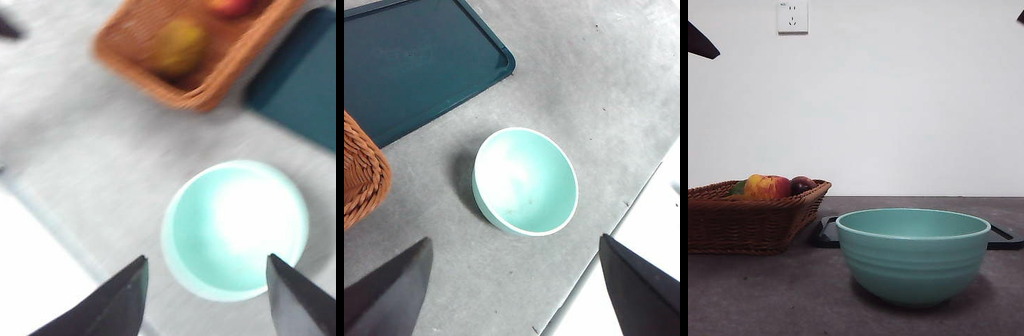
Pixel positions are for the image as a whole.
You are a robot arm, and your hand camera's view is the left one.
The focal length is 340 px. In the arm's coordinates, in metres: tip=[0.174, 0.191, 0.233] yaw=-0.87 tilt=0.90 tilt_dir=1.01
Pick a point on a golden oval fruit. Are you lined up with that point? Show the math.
Golden oval fruit: at (177, 46)
Spot straight below the gripper: (289, 324)
Offset right in the image ≈ -0.088 m
Offset up in the image ≈ 0.288 m
Image right, in the arm's axes = (cos(yaw), sin(yaw)) = (cos(-0.87), sin(-0.87)) = (0.645, -0.764)
Image up, in the arm's axes = (-sin(yaw), cos(yaw)) = (0.764, 0.645)
Move = offset right × image right + offset up × image up = -0.088 × (0.645, -0.764) + 0.288 × (0.764, 0.645) = (0.163, 0.253) m
Target = tip + move = (0.174, 0.191) + (0.163, 0.253) = (0.337, 0.444) m
Distance to move = √(0.163² + 0.253²) = 0.301 m
Lined up (within 0.02 m)? 0.301 ≥ 0.02, so no
